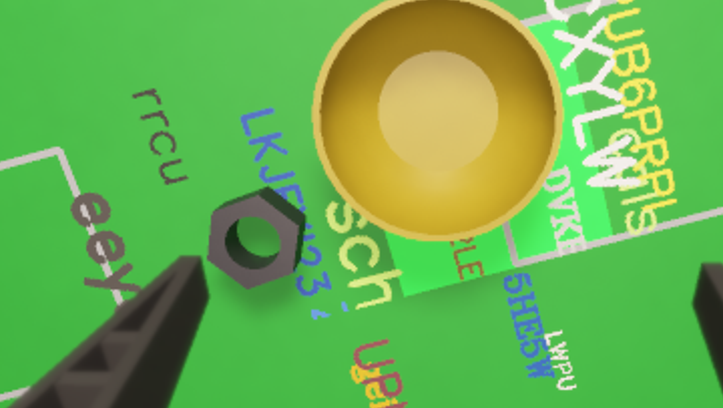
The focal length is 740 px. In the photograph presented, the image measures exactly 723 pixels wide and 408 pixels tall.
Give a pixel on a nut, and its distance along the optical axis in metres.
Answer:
[246,260], 0.350 metres

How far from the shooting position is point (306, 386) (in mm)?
374

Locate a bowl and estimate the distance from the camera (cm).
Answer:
[436,115], 33.3 cm

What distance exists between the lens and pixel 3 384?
1.277ft

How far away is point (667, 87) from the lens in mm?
323

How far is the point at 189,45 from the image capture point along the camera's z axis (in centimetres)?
34.2
